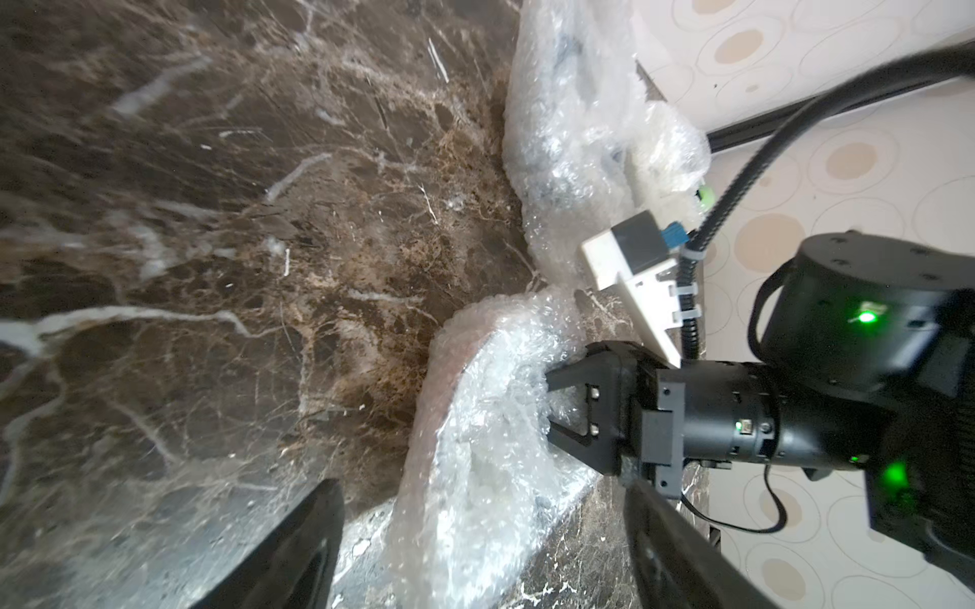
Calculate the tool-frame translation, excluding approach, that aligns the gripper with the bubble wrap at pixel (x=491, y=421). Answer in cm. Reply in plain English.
To center the bubble wrap at pixel (x=491, y=421) on the tool axis, the gripper moves 0.4 centimetres right and 3.8 centimetres down.

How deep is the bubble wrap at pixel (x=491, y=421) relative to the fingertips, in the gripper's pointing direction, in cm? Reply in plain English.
The forward distance from the fingertips along the tool axis to the bubble wrap at pixel (x=491, y=421) is 6.5 centimetres.

